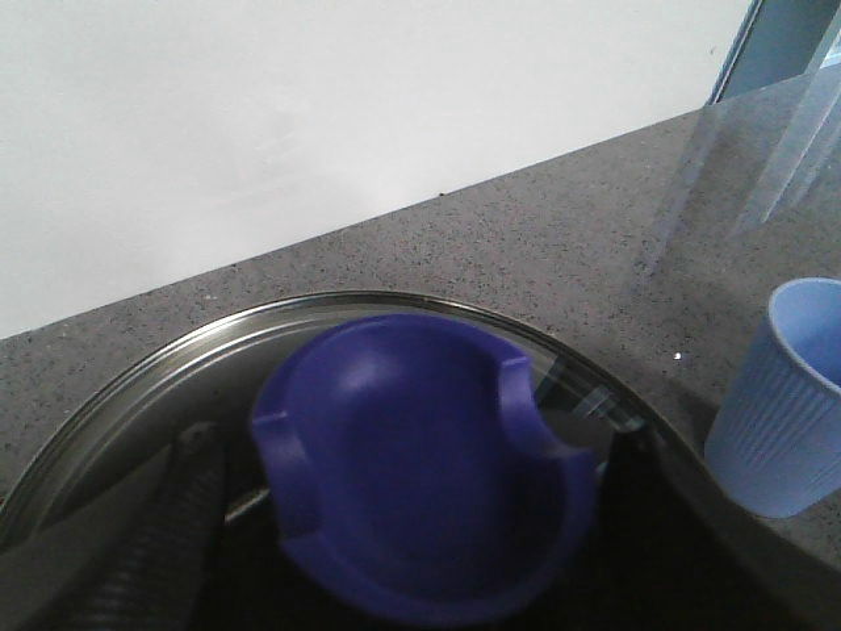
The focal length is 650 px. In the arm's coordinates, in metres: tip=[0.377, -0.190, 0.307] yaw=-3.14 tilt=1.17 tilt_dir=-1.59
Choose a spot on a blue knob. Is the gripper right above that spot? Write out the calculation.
Blue knob: pixel (421, 473)
Going straight down, the gripper lands at: (417, 484)
Gap right in the image ≈ 0.001 m
Gap up in the image ≈ 0.002 m
Image right, in the arm's axes = (cos(yaw), sin(yaw)) = (cos(-3.14), sin(-3.14)) = (-1.000, -0.002)
Image up, in the arm's axes = (-sin(yaw), cos(yaw)) = (0.002, -1.000)
Move = gap right × image right + gap up × image up = 0.001 × (-1.000, -0.002) + 0.002 × (0.002, -1.000) = (-0.001, -0.002) m
Target = tip + move = (0.377, -0.190) + (-0.001, -0.002) = (0.376, -0.192) m
Distance to move = √((-0.001)² + (-0.002)²) = 0.002 m
Lined up (within 0.02 m)? 0.002 < 0.02, so yes
